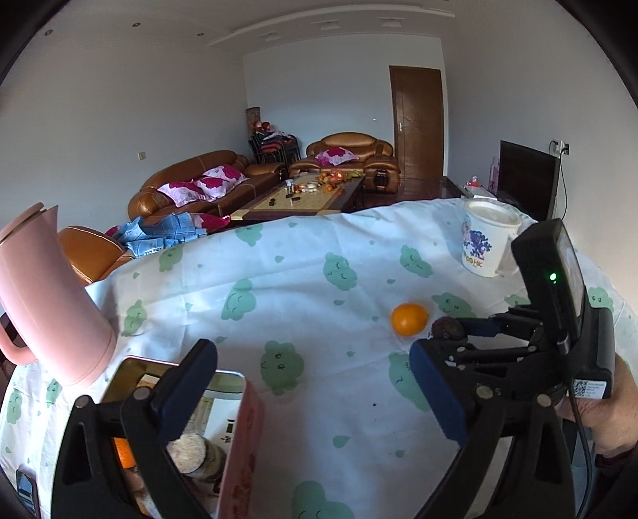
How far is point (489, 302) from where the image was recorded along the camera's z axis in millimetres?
262

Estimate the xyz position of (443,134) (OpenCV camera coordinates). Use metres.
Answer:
(2.221, -2.338, 3.199)

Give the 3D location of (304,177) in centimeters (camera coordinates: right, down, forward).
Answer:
(-7.8, -95.2, 230.1)

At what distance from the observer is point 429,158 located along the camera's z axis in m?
3.50

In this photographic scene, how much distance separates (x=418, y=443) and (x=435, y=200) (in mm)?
417

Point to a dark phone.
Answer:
(26, 493)

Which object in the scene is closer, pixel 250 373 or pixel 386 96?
pixel 250 373

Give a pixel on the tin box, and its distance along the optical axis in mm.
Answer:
(243,447), 135 mm

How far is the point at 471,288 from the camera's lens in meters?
0.29

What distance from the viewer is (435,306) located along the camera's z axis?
27.2 cm

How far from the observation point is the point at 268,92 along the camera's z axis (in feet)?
11.39

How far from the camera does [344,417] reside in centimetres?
17.7

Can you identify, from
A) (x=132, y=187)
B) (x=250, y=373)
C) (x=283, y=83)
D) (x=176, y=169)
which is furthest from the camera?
(x=283, y=83)

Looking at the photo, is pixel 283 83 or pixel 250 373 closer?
pixel 250 373

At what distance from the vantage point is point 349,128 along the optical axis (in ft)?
11.67

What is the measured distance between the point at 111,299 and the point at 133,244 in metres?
0.86

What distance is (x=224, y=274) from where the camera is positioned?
333 mm

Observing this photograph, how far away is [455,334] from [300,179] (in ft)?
7.45

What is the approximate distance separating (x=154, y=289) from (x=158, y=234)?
1114 millimetres
